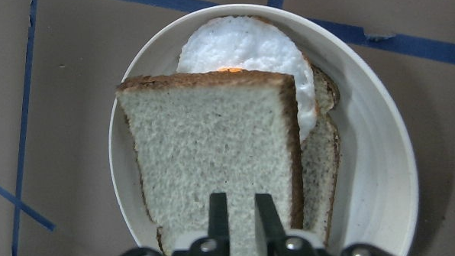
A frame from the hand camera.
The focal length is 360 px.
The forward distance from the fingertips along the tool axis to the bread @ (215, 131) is 38 millimetres.
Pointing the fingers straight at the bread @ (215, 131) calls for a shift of 10 millimetres to the left and 30 millimetres up.
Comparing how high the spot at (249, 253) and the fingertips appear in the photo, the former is lower.
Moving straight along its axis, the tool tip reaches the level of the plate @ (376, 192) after 36 millimetres.
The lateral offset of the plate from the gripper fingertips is 78 millimetres to the right.
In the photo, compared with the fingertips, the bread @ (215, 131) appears higher.
